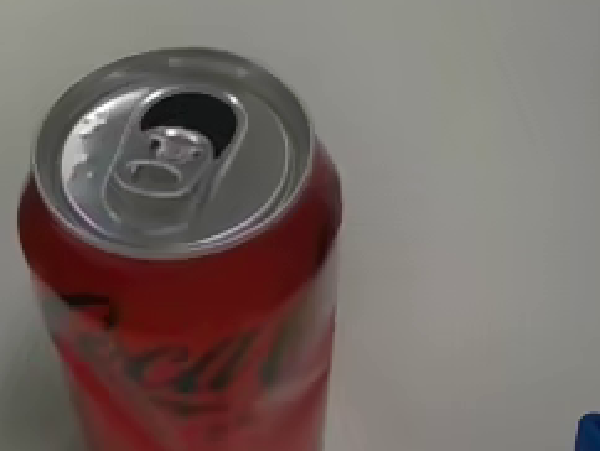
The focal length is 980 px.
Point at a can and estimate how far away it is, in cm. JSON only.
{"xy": [179, 253], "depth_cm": 17.3}
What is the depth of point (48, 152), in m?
0.189
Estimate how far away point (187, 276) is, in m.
0.174
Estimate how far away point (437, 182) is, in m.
0.345
